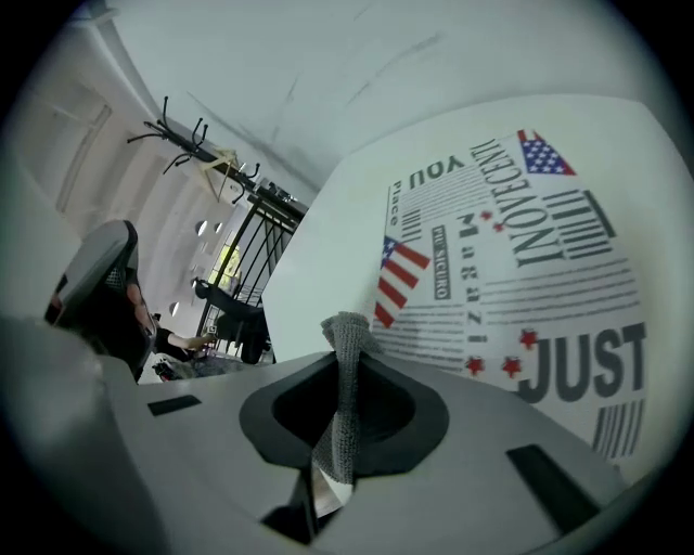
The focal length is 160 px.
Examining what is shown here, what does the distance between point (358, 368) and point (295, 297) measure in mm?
258

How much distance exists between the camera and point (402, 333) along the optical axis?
0.352ft

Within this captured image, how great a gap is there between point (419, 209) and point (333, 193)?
346 mm

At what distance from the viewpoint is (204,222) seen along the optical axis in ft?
13.567

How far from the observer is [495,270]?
0.255ft

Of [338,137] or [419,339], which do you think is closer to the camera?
[419,339]

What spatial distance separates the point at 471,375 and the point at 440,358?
2.0 cm

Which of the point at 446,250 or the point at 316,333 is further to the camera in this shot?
the point at 316,333

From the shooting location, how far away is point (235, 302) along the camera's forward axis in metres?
1.415

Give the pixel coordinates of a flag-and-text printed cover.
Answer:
[510, 272]

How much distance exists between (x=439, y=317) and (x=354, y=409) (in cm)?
8.1

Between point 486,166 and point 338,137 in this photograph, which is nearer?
point 486,166

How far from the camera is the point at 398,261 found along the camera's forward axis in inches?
5.37

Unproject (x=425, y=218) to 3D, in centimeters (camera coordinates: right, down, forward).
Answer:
(6.8, -5.0, 13.1)

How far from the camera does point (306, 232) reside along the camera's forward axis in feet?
1.457

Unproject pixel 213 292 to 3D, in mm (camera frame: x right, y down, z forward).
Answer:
(-1280, 153, 1302)

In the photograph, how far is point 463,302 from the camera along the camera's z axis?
3.37 inches

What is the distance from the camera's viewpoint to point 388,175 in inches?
10.33

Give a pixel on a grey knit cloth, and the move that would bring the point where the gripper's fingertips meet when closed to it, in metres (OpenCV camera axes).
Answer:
[345,402], offset (0.005, 0.028, -0.017)
